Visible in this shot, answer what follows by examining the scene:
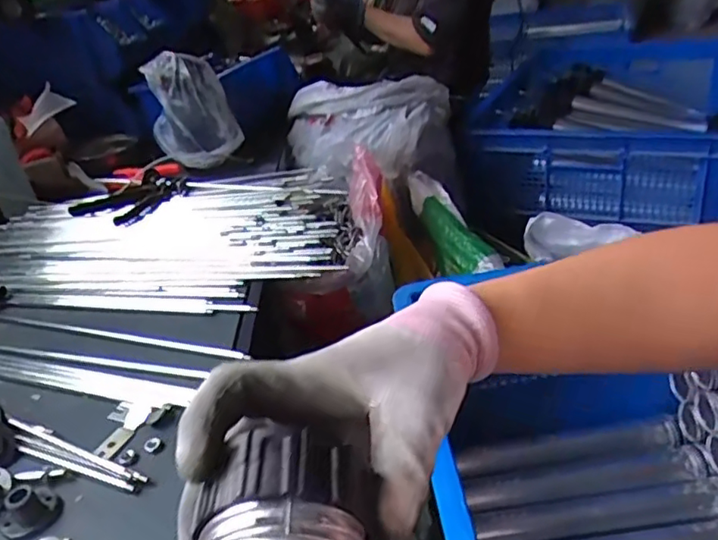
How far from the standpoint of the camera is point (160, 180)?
108.0 centimetres

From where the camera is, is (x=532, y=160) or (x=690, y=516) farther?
(x=532, y=160)

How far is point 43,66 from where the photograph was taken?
1215 mm

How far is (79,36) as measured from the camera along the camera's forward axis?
51.31 inches

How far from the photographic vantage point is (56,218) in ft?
3.251

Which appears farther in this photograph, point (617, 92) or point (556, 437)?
point (617, 92)

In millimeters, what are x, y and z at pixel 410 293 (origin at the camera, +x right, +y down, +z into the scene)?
(72, 32, 835)

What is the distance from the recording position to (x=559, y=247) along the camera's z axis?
1.118 metres

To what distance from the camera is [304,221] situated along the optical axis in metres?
0.904

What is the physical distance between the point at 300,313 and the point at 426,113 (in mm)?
673

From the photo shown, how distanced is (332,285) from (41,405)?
16.56 inches

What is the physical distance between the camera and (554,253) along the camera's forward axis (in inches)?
44.85

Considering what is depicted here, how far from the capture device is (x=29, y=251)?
0.913 metres

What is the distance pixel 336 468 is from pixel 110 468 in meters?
0.358

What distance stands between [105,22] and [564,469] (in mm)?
1319

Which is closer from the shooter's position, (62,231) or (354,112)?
(62,231)

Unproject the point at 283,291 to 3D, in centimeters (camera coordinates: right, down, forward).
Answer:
(-11.7, 3.3, 93.2)

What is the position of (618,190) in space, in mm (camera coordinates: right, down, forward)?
(588, -179, 1364)

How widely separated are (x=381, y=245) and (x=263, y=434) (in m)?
0.809

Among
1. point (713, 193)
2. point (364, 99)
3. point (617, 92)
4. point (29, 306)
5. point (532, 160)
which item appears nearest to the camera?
point (29, 306)

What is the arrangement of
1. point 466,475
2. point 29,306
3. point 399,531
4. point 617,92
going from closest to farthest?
point 399,531 → point 29,306 → point 466,475 → point 617,92

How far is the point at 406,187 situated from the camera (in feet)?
4.448

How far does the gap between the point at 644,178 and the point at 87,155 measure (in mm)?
1209
